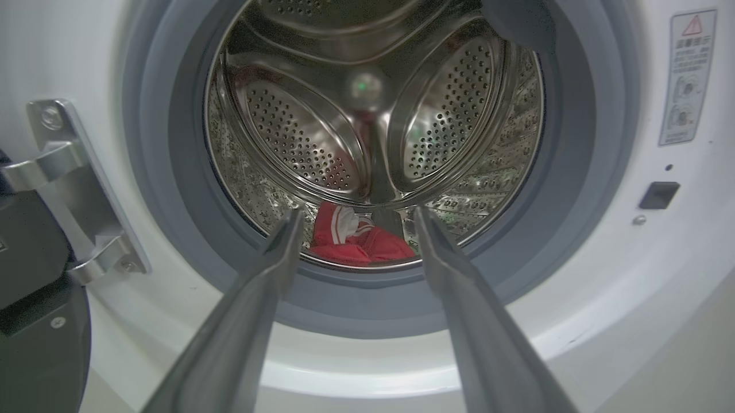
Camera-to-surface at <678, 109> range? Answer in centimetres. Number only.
16.7
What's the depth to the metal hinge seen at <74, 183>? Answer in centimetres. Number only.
18.7
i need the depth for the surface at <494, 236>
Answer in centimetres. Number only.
28.8
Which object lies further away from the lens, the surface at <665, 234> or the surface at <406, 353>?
surface at <406, 353>
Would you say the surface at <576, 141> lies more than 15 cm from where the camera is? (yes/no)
yes
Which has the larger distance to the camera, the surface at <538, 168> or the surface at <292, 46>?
surface at <292, 46>
